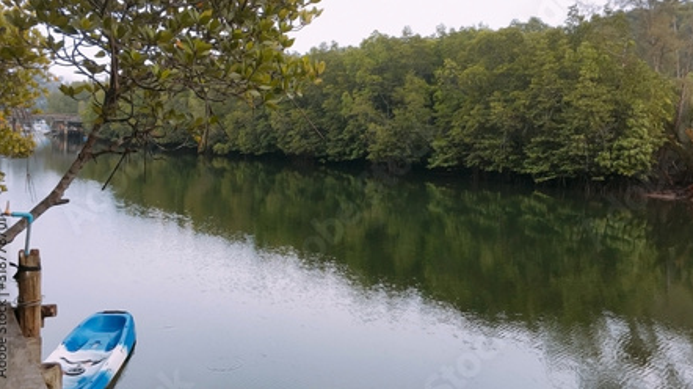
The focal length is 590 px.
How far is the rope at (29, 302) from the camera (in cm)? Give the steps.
Edge pixels: (16, 302), (42, 303)
Real size: about 13.9 cm
Size in pixels = sqrt((42 - 16)^2 + (303 - 302)^2) = 26 px
Distance = focal length * real size / size in pixels = 590 * 13.9 / 26 = 315.4 cm
